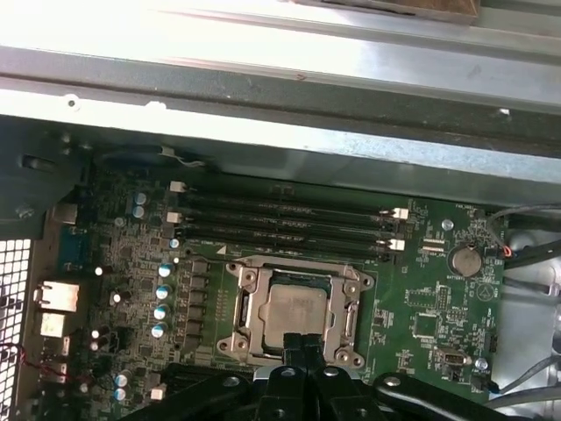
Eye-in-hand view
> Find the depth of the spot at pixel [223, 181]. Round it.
~24 centimetres
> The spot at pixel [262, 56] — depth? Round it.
~27 centimetres
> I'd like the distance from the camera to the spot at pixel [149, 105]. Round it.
~9 centimetres
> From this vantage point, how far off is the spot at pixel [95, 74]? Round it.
~9 centimetres
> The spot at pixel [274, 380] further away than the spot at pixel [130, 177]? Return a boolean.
false
